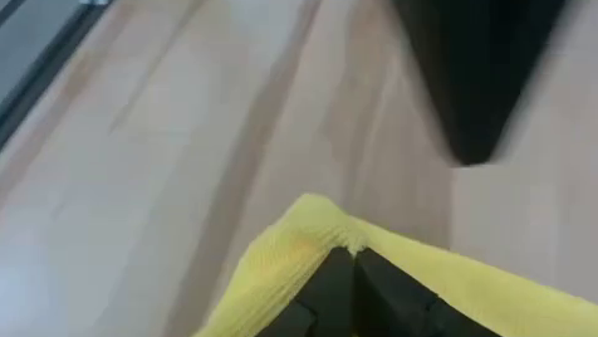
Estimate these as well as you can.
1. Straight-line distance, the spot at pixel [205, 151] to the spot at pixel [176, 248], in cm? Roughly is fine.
5 centimeters
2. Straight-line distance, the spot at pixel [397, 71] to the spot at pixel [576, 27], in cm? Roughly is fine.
11 centimeters
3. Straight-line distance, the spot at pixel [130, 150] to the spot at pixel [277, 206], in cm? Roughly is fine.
9 centimeters
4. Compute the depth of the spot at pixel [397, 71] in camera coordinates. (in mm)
223 millimeters
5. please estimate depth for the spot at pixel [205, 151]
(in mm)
206 millimeters
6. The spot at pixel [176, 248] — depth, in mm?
179 millimeters
